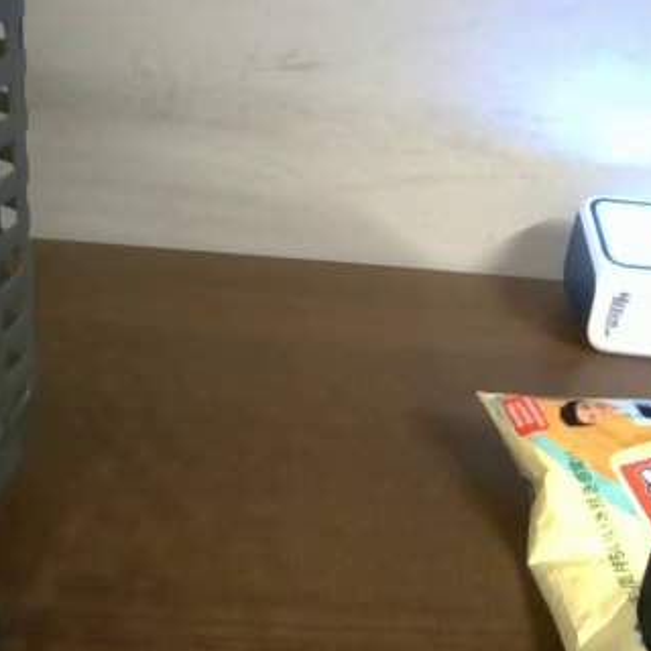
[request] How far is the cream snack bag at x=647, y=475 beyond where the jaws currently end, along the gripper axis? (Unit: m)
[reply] Close to 0.184 m.
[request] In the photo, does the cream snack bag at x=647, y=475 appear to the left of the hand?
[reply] no
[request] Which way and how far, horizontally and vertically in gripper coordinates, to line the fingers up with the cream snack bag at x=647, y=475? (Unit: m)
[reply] It's 0.155 m to the right and 0.118 m down.
